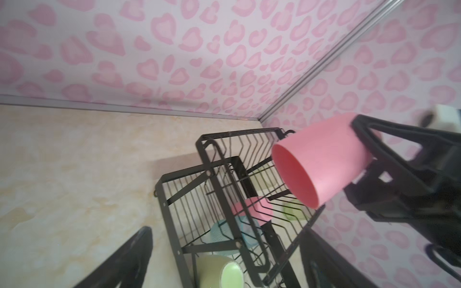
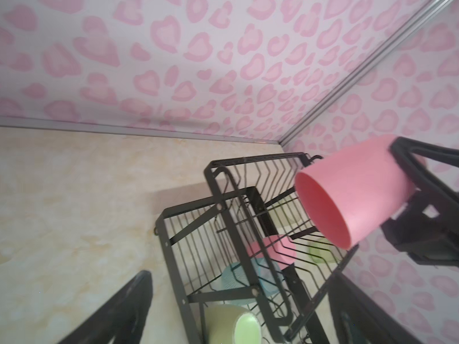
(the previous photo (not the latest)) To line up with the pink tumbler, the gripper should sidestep right.
